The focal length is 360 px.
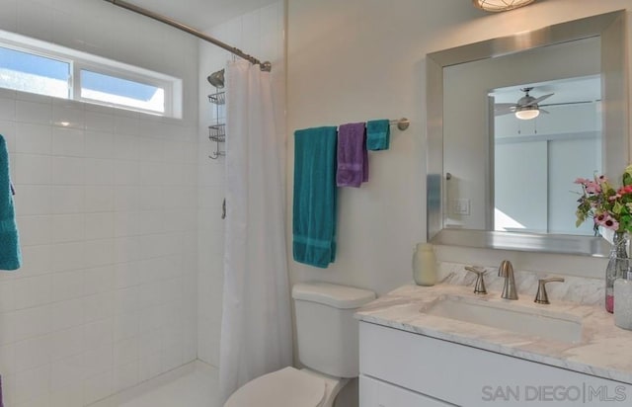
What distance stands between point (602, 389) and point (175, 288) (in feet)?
7.68

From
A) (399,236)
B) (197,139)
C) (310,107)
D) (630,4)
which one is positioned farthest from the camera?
(197,139)

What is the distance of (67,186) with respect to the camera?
198cm

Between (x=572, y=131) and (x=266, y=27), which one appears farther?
(x=266, y=27)

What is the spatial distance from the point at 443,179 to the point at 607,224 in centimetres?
61

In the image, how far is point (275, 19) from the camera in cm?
219

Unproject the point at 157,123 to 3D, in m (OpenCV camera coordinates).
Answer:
(-1.04, -0.52, 2.40)

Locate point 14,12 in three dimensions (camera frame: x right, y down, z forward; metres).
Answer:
(-1.49, -0.94, 1.80)

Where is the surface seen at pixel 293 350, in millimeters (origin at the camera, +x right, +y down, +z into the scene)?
(-128, 848, 2105)

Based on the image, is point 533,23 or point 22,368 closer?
point 533,23

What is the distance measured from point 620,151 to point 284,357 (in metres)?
1.80

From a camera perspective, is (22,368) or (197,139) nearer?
(22,368)

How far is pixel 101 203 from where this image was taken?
83.7 inches

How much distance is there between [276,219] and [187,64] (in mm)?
1378

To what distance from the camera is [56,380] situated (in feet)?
6.37

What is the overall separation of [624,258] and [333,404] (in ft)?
4.36

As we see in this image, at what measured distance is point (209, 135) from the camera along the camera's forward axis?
8.39 ft

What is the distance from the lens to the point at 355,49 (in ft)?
6.10

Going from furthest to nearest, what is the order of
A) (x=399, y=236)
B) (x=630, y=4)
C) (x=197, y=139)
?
(x=197, y=139) → (x=399, y=236) → (x=630, y=4)

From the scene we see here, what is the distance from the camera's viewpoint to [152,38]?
238cm

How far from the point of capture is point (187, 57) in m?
2.58

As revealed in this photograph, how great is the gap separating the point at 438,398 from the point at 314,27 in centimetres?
185

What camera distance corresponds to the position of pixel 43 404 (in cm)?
190
